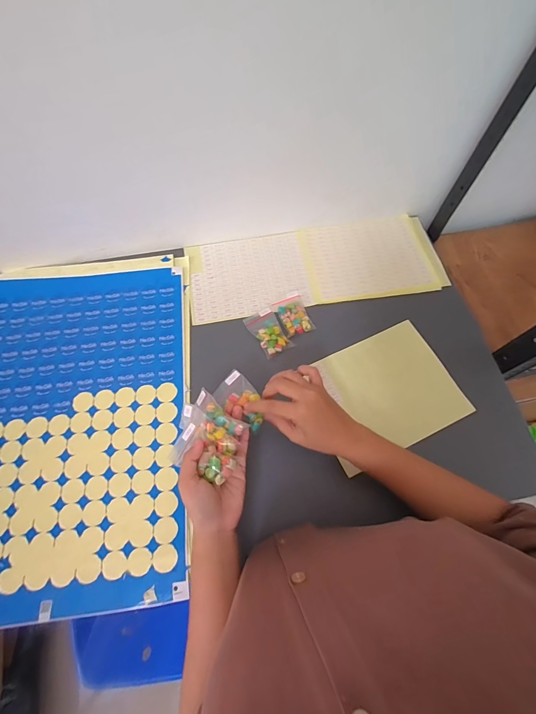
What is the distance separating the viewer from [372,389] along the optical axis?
466 millimetres

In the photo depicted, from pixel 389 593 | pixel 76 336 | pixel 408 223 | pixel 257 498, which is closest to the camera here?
pixel 389 593

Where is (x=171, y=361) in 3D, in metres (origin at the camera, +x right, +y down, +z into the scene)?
(-0.148, 0.007, 0.481)

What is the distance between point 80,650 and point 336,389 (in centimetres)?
95.4

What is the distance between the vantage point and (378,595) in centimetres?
21.2

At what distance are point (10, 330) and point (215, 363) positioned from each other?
33.5 cm

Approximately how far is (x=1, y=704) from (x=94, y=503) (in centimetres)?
113.3

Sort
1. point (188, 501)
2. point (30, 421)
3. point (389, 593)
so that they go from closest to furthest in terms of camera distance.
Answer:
point (389, 593), point (188, 501), point (30, 421)

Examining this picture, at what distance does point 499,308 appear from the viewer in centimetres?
56.6

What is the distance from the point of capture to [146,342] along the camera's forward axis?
1.621 ft

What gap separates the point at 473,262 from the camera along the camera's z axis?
60.5cm

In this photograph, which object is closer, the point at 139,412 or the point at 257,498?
the point at 257,498

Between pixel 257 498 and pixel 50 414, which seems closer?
pixel 257 498

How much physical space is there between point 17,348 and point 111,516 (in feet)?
1.01

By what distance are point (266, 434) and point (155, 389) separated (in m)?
0.18

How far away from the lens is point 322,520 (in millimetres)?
418

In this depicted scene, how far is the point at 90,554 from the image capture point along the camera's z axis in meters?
0.37

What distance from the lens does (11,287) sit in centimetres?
53.5

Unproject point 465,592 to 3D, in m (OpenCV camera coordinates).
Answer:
(0.124, 0.148, 0.193)

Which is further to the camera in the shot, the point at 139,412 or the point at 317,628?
the point at 139,412

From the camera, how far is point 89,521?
38.9 centimetres

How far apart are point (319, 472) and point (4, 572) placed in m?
0.40

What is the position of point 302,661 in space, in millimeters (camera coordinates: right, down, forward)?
(22, 190, 190)
